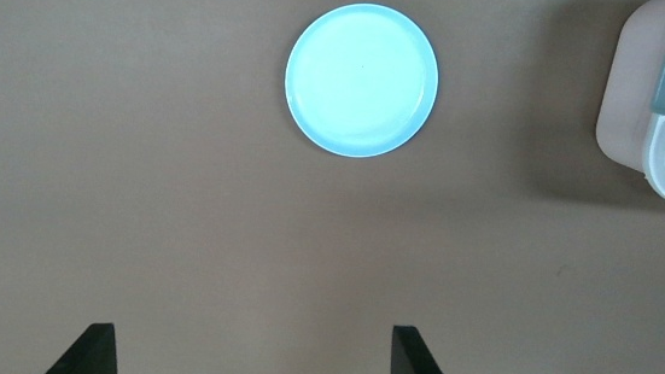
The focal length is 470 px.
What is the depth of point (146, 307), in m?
0.68
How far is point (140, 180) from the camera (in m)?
0.64
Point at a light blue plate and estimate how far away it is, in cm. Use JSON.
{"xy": [360, 85], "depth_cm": 58.3}
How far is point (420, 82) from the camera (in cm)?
57.5
